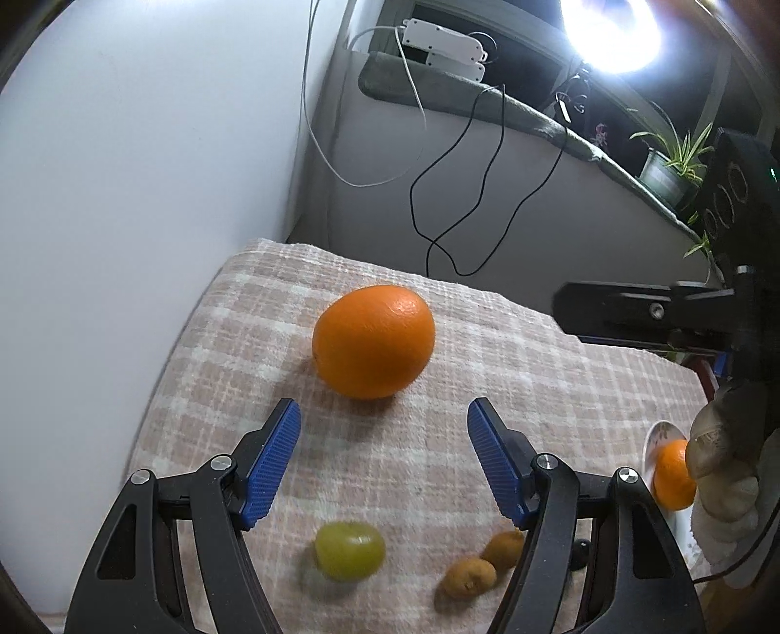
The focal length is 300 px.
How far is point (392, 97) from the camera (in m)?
0.359
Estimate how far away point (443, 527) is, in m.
0.145
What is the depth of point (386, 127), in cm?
40.2
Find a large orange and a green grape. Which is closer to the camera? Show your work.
Large orange: pixel (372, 342), depth ≈ 15.4 cm
Green grape: pixel (350, 549), depth ≈ 10.8 cm
Comparison: 10.8 < 15.4
Answer: green grape
